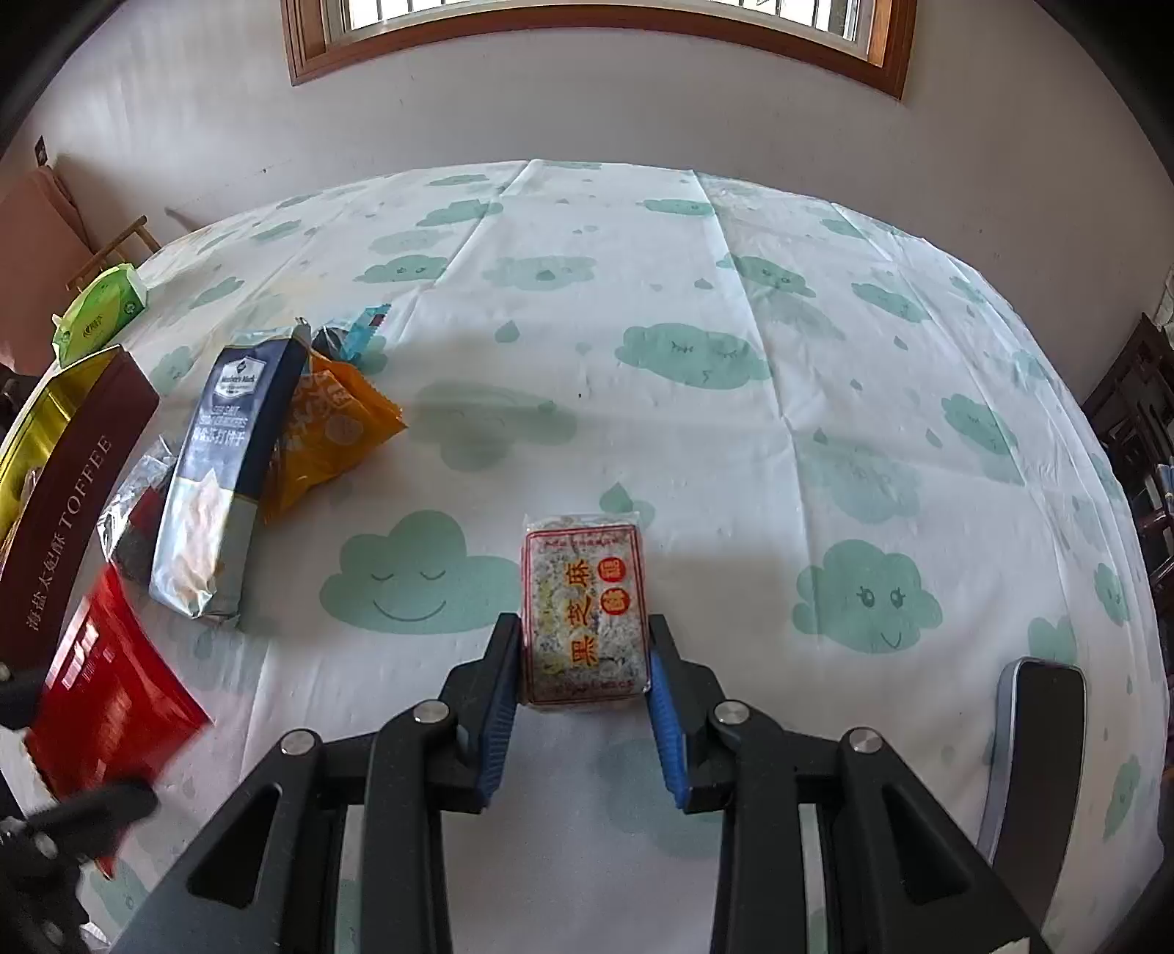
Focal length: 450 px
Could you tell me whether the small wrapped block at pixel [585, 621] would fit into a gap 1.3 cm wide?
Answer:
No
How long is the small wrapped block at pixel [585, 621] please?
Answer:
5 cm
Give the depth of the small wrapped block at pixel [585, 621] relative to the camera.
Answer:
11 cm
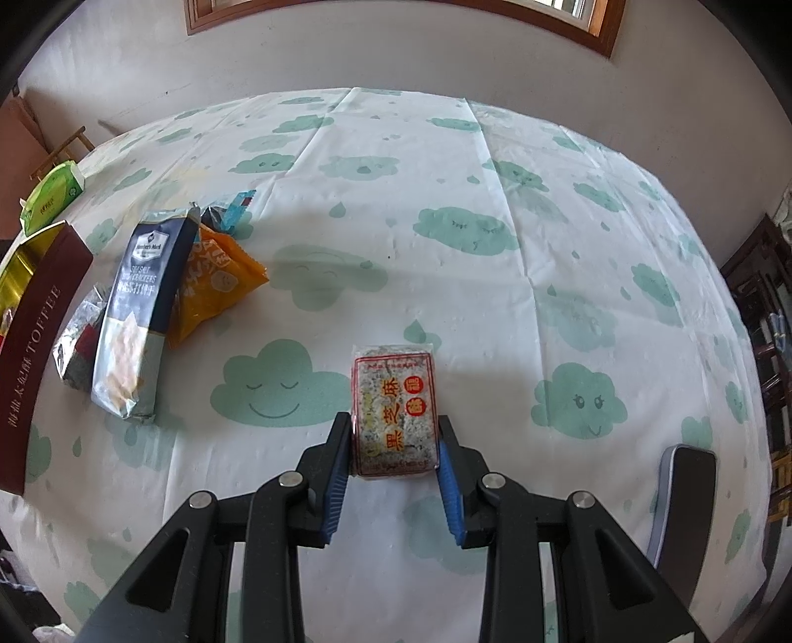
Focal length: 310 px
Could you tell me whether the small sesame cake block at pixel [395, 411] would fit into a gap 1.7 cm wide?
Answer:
No
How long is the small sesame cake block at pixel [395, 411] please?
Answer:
5 cm
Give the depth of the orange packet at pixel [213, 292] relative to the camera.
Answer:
14 cm
